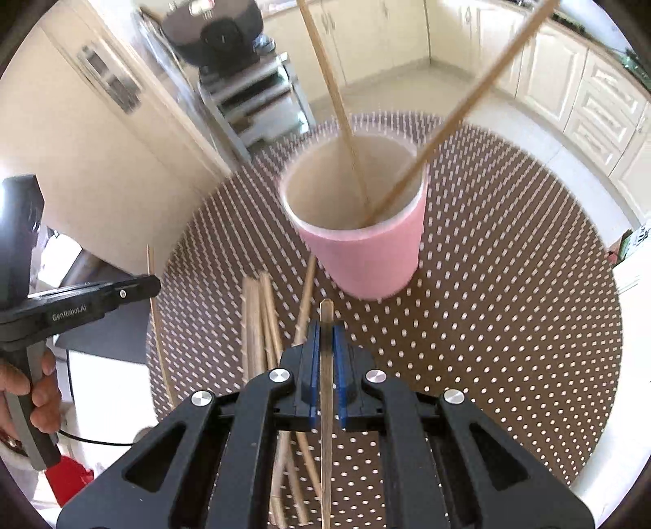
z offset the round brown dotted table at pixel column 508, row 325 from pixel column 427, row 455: 11.6 centimeters
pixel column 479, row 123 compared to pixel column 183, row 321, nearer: Pixel column 183, row 321
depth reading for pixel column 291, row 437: 17.6 centimeters
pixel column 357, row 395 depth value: 7.4 centimeters
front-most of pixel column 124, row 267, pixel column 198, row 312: Pixel column 198, row 312
